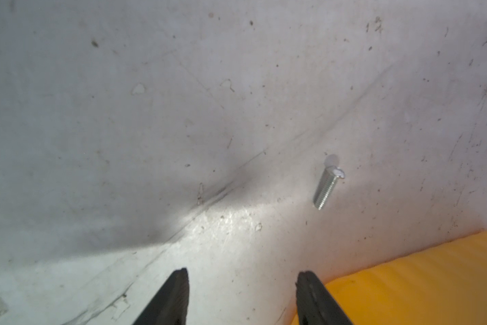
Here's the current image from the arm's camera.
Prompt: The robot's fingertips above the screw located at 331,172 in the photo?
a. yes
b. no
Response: b.

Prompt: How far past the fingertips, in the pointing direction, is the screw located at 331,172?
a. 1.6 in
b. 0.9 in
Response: a.

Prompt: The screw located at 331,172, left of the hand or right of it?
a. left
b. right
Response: b.

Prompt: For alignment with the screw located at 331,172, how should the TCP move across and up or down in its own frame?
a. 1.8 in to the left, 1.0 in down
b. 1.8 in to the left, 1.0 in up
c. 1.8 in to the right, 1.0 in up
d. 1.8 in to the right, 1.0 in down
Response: c.

